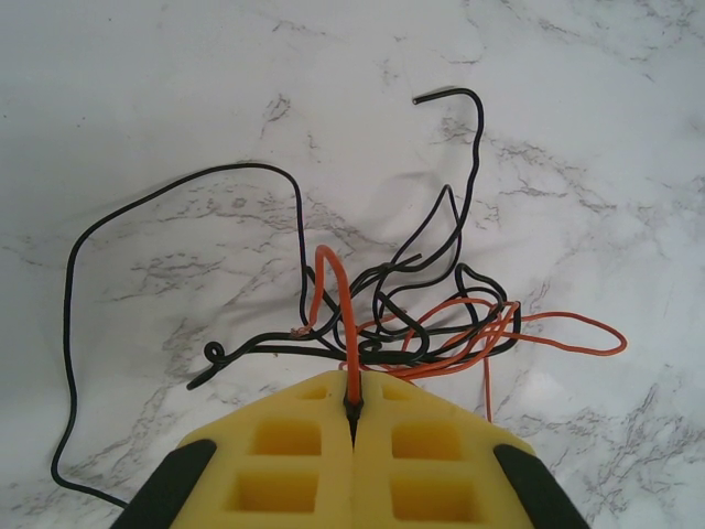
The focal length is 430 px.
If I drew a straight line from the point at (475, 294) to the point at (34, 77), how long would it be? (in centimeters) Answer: 20.1 centimeters
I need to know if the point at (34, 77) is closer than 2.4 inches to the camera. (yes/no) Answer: No
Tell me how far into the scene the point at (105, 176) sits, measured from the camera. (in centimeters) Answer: 15.7 centimeters
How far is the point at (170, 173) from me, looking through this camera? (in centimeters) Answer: 16.5 centimeters
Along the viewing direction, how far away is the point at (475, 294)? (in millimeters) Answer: 212 millimeters
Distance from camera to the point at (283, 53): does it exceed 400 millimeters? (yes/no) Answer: No
